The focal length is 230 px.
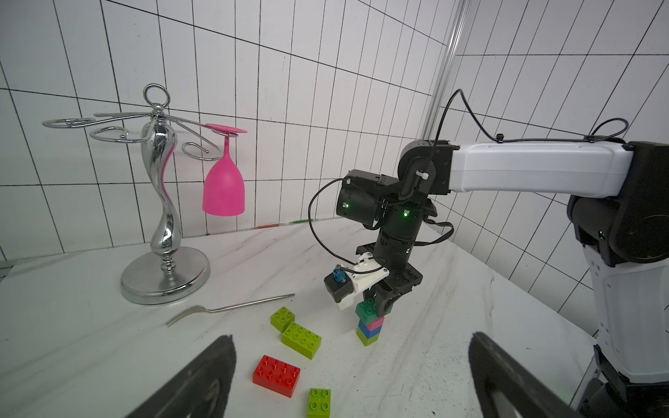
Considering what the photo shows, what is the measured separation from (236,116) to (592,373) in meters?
0.960

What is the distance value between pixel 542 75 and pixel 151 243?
1045 mm

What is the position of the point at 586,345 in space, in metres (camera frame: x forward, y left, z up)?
(0.557, -0.572, -0.303)

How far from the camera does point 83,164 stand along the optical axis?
1.545ft

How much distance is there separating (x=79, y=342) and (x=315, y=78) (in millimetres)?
680

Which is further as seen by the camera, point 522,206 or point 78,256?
point 522,206

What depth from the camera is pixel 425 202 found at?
0.324 metres

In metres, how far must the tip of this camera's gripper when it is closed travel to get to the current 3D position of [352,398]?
0.344

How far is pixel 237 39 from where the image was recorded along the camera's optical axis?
521 mm

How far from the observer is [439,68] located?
2.851 ft

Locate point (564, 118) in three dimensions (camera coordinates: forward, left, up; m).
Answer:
(0.639, -0.594, 0.237)

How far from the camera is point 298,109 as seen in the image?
66.1 centimetres

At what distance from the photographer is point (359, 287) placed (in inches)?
13.37

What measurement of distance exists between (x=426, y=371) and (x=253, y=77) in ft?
2.287

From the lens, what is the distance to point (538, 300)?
0.671 meters

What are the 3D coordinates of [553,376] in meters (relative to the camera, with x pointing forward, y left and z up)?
(0.465, -0.412, -0.309)

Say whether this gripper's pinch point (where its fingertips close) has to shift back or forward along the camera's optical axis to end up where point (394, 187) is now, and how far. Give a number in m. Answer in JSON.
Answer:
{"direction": "forward", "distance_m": 0.226}

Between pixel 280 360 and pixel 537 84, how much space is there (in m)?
0.924

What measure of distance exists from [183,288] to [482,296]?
705 mm

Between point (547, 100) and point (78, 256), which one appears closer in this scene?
point (78, 256)

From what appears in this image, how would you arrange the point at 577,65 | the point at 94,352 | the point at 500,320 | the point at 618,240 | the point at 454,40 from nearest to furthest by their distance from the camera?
the point at 618,240 → the point at 94,352 → the point at 500,320 → the point at 577,65 → the point at 454,40

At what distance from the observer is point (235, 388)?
1.112 feet

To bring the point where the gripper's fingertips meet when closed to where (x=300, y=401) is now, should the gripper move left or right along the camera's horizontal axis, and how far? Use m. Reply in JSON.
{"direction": "left", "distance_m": 0.067}

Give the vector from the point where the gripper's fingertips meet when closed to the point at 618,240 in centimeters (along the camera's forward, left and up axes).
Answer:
(16.6, -30.4, 1.9)

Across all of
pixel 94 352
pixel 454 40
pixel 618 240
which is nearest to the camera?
pixel 618 240

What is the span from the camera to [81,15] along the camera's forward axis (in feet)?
1.310

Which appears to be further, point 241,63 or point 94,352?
point 241,63
